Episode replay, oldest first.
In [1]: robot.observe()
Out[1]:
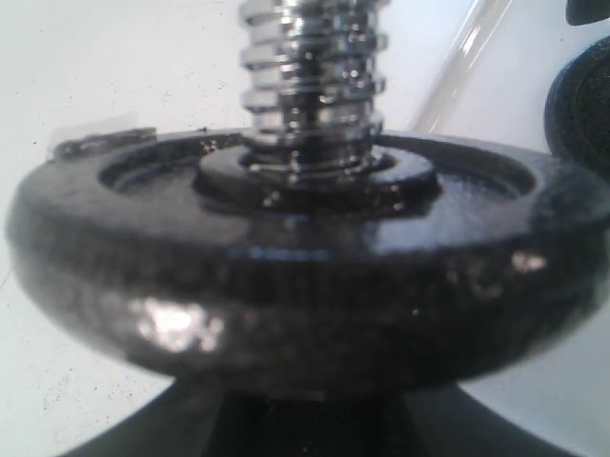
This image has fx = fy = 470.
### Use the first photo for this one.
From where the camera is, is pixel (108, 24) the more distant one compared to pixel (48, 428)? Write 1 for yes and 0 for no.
1

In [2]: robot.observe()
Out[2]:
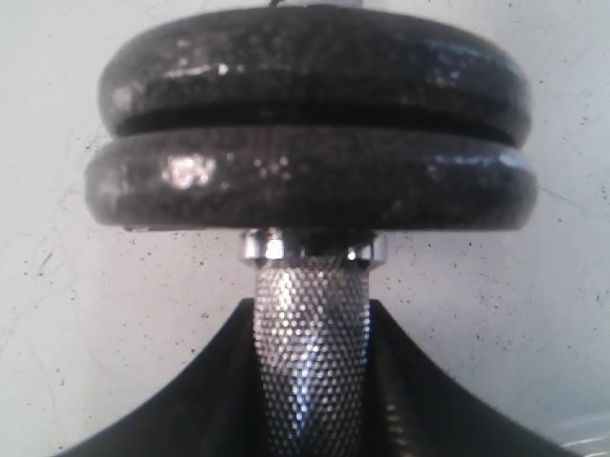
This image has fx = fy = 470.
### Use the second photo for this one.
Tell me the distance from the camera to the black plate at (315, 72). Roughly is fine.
approx. 6 centimeters

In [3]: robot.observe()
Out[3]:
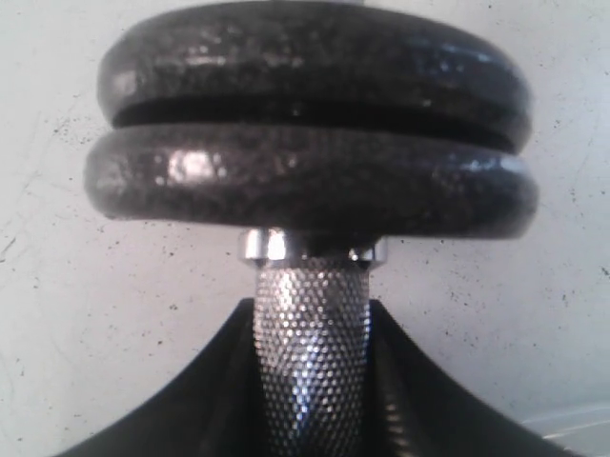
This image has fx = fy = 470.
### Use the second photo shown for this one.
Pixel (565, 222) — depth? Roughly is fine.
approx. 15 centimeters

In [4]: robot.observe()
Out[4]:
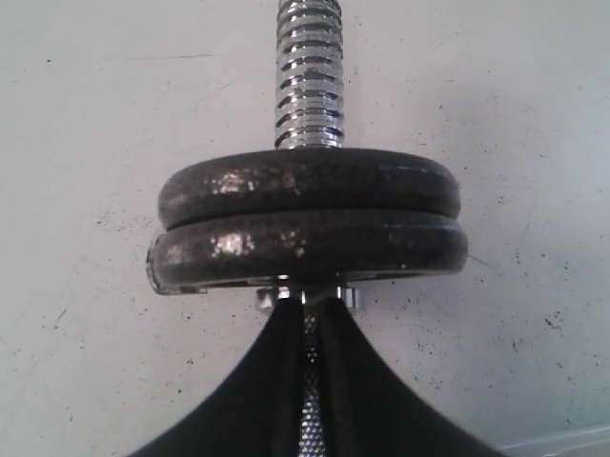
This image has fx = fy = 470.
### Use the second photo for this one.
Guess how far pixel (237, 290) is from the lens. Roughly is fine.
approx. 13 centimeters

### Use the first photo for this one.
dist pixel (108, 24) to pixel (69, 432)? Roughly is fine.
approx. 29 centimeters

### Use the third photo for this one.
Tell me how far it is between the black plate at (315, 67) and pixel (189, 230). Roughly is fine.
approx. 8 centimeters

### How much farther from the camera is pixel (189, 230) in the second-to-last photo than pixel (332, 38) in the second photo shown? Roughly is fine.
7 centimeters

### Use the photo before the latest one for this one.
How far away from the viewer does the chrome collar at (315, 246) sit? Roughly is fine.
approx. 8 centimeters

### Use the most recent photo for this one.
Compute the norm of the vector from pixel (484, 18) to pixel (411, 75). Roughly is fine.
approx. 6 centimeters

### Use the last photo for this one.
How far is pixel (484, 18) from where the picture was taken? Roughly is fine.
approx. 24 centimeters

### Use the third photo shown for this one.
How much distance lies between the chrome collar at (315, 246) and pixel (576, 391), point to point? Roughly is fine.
approx. 11 centimeters

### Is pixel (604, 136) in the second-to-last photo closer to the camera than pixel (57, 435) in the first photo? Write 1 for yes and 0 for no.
1

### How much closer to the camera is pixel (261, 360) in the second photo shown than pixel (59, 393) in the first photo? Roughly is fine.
16 centimeters

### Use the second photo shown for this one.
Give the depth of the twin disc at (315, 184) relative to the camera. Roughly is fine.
approx. 6 centimeters

